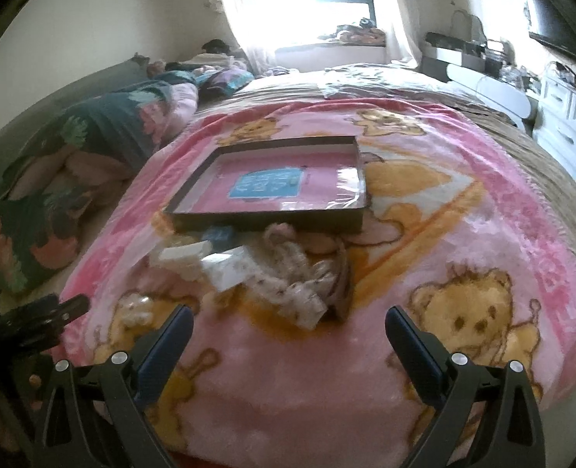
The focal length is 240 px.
Q: What's the depth to the spot at 308,439, in mm? Format: JSON
A: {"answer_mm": 141}
Q: Looking at this photo, is the spot at 378,158 farther from the camera than the spot at 421,95? Format: JSON
A: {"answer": false}
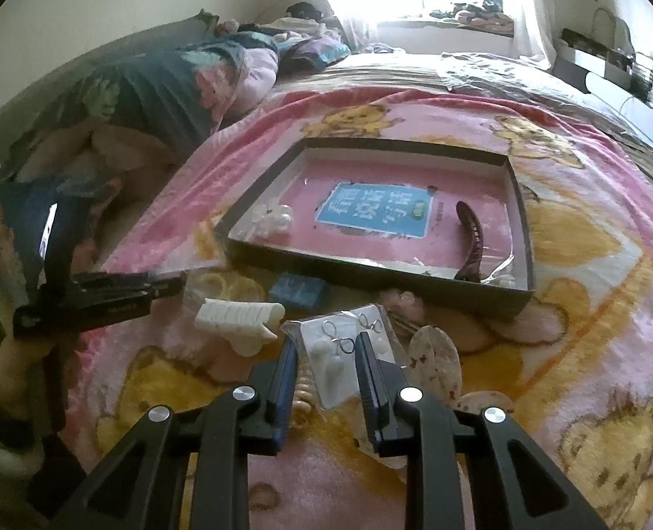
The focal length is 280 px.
Q: What's the depth to the spot at 397,227, in mm? Format: JSON
A: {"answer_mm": 284}
Q: Looking at this photo, is the spot at 513,392 farther from the camera than the spot at 274,237? Format: JSON
A: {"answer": false}
